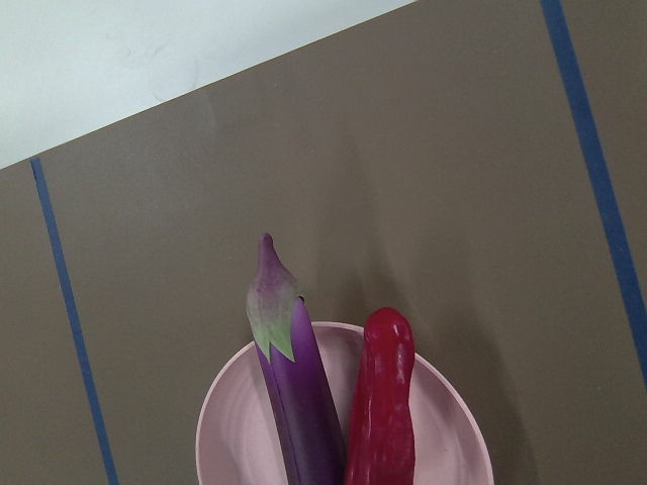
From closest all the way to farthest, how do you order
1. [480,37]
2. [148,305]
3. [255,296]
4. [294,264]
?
[255,296] < [480,37] < [294,264] < [148,305]

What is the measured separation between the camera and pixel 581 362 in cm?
28.4

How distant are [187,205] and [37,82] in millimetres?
301

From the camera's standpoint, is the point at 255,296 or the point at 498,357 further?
the point at 498,357

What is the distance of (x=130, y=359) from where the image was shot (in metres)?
0.384

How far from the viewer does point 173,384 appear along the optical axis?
373 mm

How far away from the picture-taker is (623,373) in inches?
10.94

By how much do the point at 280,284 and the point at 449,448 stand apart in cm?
15.6

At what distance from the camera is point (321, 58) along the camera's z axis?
321 mm

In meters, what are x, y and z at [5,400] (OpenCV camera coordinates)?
(-0.292, 0.144, 0.428)

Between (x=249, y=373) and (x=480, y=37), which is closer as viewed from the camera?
(x=480, y=37)

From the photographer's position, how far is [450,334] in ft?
1.005

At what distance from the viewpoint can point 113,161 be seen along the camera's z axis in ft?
1.233

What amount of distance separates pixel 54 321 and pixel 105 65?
267mm

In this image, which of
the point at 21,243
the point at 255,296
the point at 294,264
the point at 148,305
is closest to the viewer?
the point at 255,296

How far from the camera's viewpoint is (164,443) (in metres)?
0.379

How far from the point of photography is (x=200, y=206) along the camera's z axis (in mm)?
355

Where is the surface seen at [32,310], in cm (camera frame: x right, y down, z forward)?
(-25.6, 5.8, 41.2)

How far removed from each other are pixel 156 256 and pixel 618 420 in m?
0.336

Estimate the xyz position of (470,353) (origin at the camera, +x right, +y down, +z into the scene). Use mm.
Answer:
(95, 70, 303)

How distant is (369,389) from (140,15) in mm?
432

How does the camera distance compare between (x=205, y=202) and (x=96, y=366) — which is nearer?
(x=205, y=202)

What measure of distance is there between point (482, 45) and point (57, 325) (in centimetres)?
39.8
